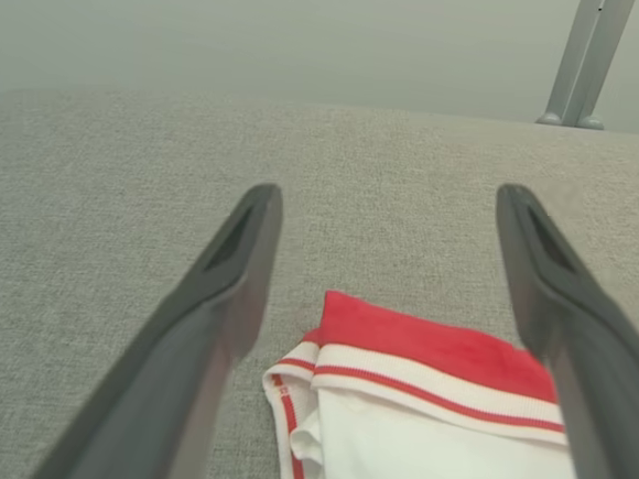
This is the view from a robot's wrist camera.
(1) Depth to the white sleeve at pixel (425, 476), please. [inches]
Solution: 7.2 inches
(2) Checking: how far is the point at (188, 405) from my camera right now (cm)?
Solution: 7.1 centimetres
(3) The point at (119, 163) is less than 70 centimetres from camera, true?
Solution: yes
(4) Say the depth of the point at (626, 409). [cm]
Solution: 6.5 centimetres
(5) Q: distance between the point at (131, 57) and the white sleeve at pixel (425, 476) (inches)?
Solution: 28.2 inches
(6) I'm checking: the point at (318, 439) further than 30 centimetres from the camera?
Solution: no
